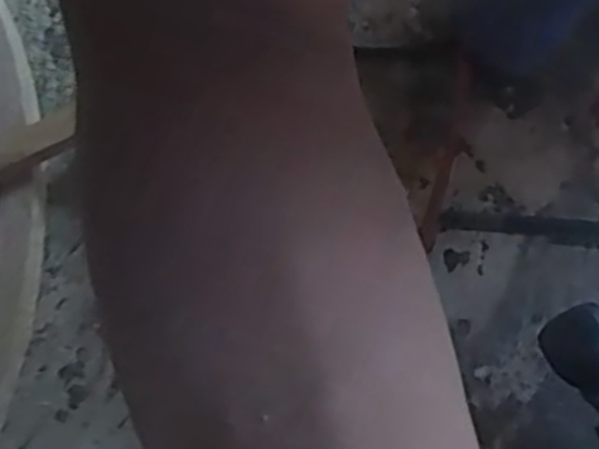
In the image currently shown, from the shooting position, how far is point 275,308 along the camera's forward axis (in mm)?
173

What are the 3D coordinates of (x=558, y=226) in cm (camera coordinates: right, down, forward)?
(16.4, 0.2, 51.2)

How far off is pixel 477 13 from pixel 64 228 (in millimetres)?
301

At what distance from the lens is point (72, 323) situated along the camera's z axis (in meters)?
0.55

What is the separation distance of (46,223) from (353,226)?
40.3 centimetres

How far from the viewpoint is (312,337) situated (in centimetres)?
16.7

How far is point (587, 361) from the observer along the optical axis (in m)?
0.43

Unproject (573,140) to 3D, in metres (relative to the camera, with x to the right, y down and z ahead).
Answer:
(0.180, -0.055, 0.526)

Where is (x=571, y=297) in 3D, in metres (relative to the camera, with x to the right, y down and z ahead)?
(0.170, 0.046, 0.504)

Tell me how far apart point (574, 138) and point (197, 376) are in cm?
41.5

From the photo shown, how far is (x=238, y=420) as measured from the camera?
164 millimetres

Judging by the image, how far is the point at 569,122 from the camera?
1.733ft

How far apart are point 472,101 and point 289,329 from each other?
1.292 ft

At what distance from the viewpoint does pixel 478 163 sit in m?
0.53

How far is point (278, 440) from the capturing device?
0.16 meters

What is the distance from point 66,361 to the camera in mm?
548
